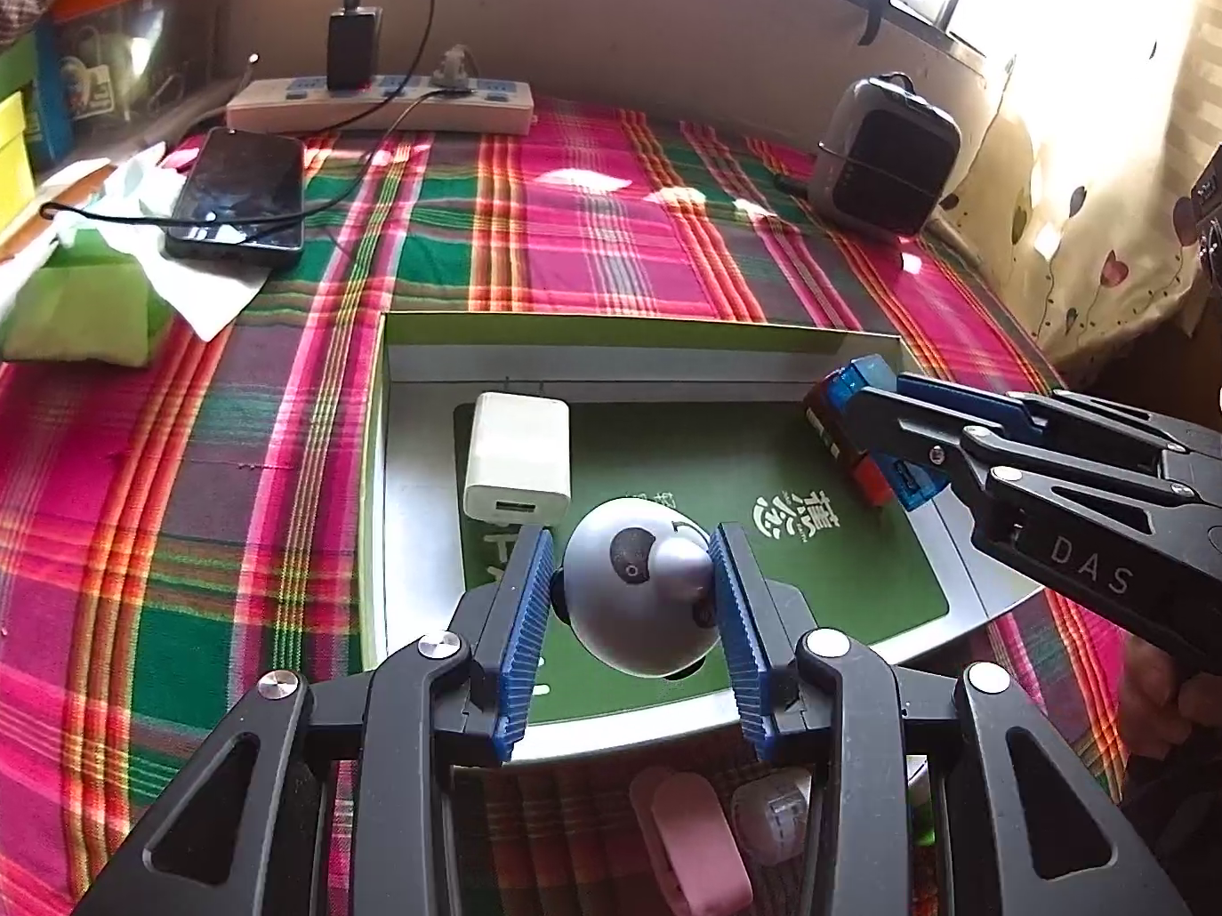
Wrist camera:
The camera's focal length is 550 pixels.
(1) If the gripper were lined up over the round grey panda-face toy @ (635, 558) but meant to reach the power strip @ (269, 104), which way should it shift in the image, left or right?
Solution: Left
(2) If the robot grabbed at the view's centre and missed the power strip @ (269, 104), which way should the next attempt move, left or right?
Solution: Left
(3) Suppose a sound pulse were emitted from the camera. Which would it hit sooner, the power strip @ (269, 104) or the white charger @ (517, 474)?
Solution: The white charger
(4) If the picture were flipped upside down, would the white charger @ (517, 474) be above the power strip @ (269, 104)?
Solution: Yes
